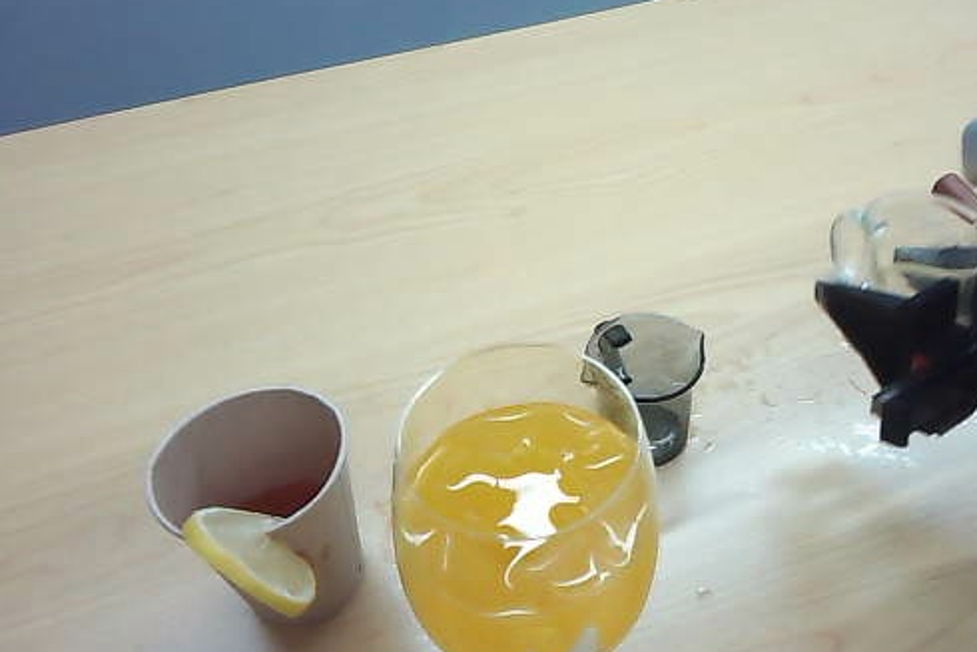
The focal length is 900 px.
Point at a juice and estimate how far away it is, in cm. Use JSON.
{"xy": [523, 515], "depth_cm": 24.8}
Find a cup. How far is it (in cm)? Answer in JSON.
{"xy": [262, 451], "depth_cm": 40.1}
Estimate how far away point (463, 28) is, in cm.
192.1
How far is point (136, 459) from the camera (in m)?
0.471
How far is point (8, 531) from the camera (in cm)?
44.1
